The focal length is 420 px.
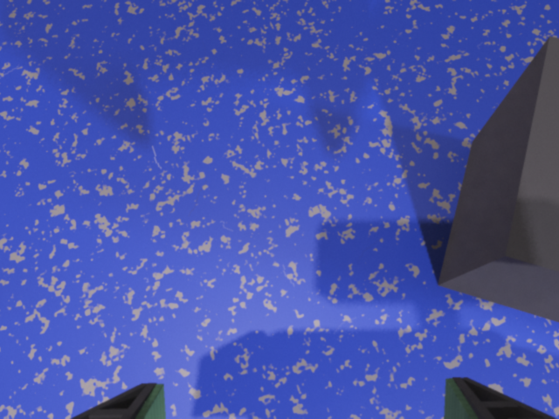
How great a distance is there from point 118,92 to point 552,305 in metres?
0.198

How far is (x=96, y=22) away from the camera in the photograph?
217 millimetres

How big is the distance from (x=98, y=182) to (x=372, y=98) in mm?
127

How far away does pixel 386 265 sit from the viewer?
0.545 ft

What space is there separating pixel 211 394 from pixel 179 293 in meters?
0.040

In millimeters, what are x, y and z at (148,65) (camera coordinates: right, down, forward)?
(-61, -68, 206)

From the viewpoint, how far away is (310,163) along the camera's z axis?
18.2cm

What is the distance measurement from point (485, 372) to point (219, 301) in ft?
0.343

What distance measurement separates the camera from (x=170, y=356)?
16.7cm

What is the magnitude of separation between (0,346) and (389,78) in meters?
0.197

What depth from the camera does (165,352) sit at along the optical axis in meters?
0.168

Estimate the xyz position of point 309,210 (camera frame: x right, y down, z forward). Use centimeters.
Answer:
(1.3, 0.1, 17.7)

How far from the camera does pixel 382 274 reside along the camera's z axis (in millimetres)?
166

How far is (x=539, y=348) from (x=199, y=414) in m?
0.129

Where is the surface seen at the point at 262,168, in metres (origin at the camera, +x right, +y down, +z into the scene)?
(-0.007, -0.018, 0.184)

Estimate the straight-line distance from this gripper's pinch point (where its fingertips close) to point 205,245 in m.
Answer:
0.096

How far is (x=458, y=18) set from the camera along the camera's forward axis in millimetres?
193

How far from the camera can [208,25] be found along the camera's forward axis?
0.684 feet

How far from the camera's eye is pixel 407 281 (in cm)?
16.4
